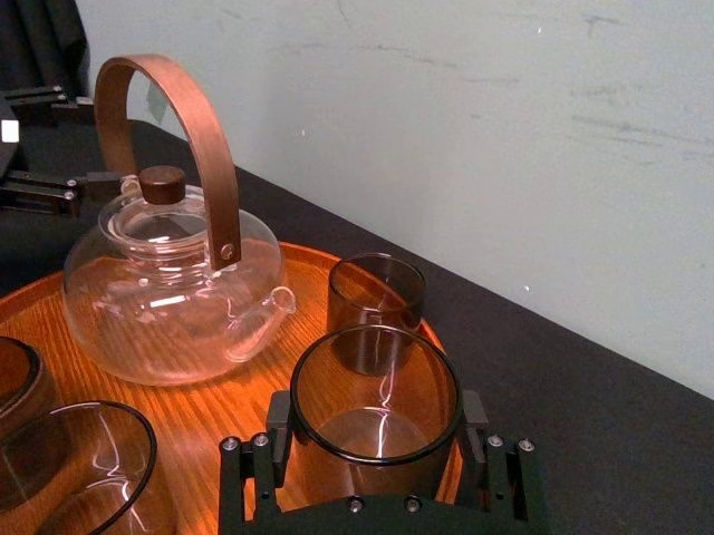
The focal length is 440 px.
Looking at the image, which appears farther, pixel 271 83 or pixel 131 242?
pixel 271 83

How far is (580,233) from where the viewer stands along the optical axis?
35.0 centimetres

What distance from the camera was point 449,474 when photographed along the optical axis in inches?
9.19

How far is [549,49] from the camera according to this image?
0.315m

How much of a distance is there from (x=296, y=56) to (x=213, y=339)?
0.352m

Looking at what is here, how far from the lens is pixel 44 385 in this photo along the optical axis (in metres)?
0.212

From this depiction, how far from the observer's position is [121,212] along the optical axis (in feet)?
0.876

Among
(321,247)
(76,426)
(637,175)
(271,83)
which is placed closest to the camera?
(76,426)

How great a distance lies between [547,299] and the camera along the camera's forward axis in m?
0.391

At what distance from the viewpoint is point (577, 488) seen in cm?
25.1

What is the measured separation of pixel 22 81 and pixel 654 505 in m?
1.053

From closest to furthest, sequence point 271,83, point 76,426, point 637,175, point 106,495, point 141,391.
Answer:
1. point 76,426
2. point 106,495
3. point 141,391
4. point 637,175
5. point 271,83

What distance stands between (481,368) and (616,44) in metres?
0.240

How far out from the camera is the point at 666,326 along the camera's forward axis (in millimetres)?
333

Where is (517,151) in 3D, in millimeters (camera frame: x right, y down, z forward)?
(129, -101, 359)

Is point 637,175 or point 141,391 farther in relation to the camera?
point 637,175

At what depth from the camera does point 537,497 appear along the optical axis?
0.454 feet

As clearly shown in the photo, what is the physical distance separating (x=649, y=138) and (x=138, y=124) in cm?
74.6

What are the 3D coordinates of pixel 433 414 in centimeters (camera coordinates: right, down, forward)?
(3.2, 6.1, 19.0)

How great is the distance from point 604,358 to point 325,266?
24.4 centimetres

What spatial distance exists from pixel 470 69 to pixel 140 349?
1.057ft

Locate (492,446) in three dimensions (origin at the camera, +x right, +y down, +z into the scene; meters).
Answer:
(0.046, 0.060, 0.151)

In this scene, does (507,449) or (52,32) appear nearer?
(507,449)
